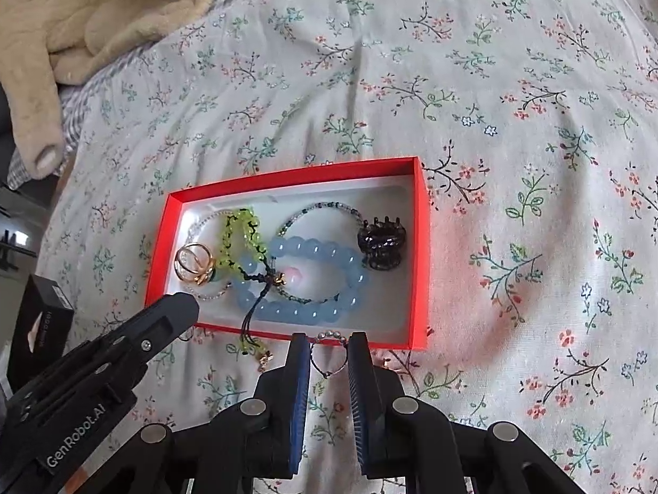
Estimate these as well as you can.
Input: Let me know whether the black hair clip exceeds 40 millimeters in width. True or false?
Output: false
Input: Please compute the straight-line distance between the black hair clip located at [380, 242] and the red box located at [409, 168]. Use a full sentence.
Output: The straight-line distance between the black hair clip located at [380, 242] and the red box located at [409, 168] is 42 millimeters.
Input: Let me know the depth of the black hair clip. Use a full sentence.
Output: Seen from the camera, the black hair clip lies at a depth of 157 millimeters.
